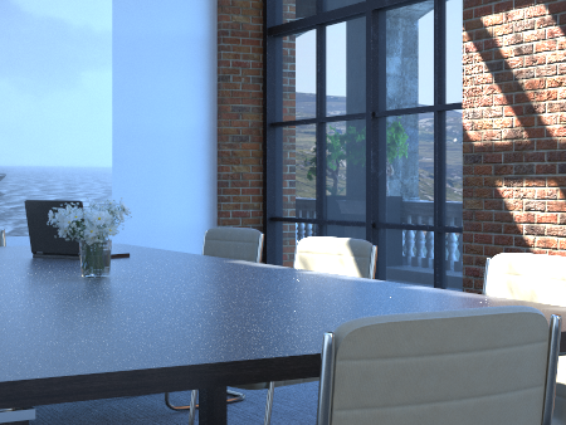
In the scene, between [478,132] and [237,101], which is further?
[237,101]

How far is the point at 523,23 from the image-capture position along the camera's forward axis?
6027 mm

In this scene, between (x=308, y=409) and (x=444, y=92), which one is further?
(x=444, y=92)

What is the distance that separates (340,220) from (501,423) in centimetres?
662

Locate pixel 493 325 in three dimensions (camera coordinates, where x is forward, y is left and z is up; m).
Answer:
(2.16, -0.41, -0.22)

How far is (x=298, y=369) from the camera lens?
2340mm

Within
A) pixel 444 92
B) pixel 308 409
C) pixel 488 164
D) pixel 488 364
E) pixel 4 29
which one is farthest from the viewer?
pixel 4 29

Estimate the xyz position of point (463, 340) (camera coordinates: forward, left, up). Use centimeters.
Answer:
(213, -35, -25)

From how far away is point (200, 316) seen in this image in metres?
3.05

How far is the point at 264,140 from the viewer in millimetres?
9923

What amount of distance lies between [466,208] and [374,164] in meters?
1.87

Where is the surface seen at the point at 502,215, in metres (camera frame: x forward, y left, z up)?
(6.23, -1.24, -0.02)

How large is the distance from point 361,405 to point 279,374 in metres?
0.29

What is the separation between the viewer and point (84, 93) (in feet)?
30.7

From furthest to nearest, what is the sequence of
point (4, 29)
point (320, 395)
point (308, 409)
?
point (4, 29)
point (308, 409)
point (320, 395)

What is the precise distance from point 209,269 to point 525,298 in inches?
57.1

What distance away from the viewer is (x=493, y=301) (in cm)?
337

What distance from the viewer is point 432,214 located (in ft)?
25.3

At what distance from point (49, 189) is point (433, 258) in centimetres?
334

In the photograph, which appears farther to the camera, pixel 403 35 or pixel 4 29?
pixel 4 29

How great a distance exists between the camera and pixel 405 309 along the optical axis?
10.3 ft

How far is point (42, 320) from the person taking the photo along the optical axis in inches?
118

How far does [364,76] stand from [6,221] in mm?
3077
